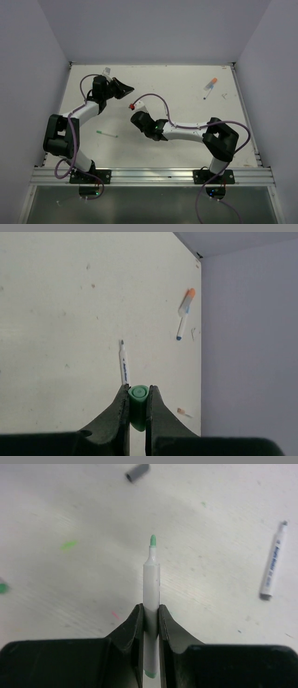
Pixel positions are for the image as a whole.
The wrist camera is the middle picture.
Operator: From where the camera is, is the orange cap seen at (191, 292) the more distant one compared to the small green pen cap seen at (137, 399)? Return a boolean.
Robot: True
Operator: For this image, determine the depth of the white uncapped pen seen at (124, 363). No need to be exact.
Robot: 381 mm
Operator: Depth estimate for point (156, 394), please. No need to be exact.
Robot: 121 mm
Operator: Roughly how far is the small green pen cap seen at (137, 399) from the orange cap seen at (191, 292) in the actual scene? No need to be exact.
Robot: 578 mm
Operator: How far is point (72, 395) from me, looking through this camera? No need to be exact.
Robot: 288 mm
Operator: Estimate how far the white uncapped pen seen at (124, 363) lies from point (286, 405) in the physical scene. No need to be exact.
Robot: 602 mm
Operator: Checking: how far is point (286, 405) from my camera right now? No need to be exact.
Robot: 679 mm
Operator: distance camera point (176, 237)
No need to be exact.
Robot: 594 mm
